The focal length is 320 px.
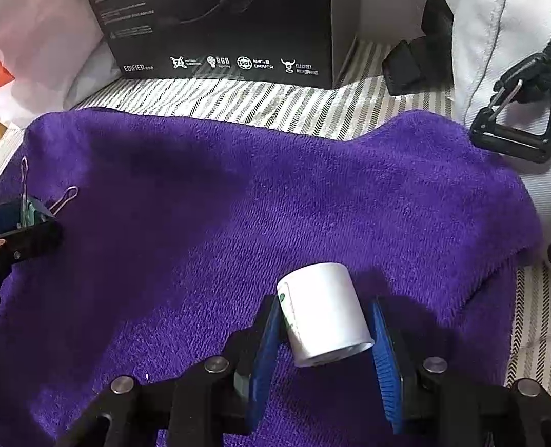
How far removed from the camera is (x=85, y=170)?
19.6cm

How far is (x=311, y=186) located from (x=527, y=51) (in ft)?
0.340

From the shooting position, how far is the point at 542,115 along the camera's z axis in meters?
0.069

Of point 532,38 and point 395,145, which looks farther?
point 395,145

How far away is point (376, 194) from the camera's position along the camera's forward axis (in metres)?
0.127

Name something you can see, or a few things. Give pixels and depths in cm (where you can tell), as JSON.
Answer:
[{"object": "small white paper roll", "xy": [323, 311], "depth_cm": 10.1}, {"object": "clip", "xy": [31, 213]}]

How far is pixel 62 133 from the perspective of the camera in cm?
19.6

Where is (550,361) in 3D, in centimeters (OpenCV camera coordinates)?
(12.5, 6.6, 9.5)

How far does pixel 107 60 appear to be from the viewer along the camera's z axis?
0.830 ft

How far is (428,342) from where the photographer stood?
110 millimetres

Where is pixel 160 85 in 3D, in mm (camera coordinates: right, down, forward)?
(-105, -120, 250)

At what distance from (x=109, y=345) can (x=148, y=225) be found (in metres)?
0.067

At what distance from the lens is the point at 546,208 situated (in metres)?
0.088

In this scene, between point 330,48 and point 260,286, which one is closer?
point 260,286

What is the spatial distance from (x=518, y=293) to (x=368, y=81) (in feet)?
0.568

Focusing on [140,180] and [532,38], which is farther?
[140,180]

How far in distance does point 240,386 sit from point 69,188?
0.201 m

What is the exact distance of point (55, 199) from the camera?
7.65 inches
